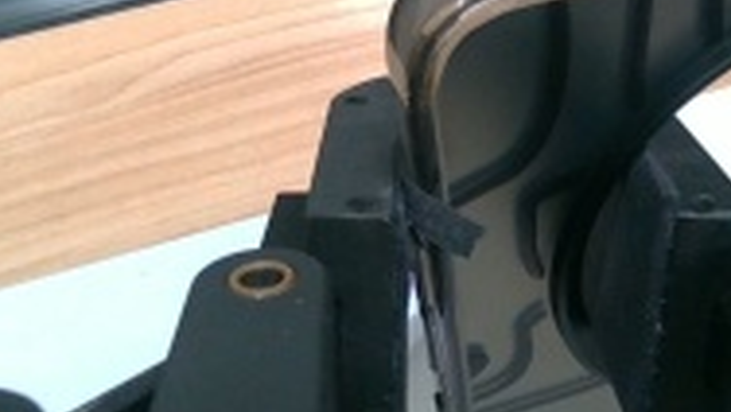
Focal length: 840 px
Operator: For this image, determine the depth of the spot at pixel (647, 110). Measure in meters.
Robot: 0.09
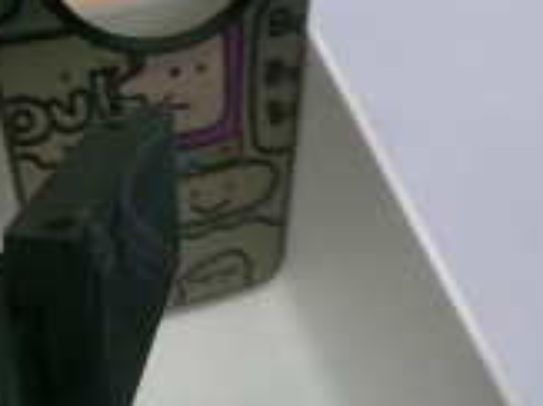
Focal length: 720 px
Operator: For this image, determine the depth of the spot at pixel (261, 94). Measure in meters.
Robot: 0.20
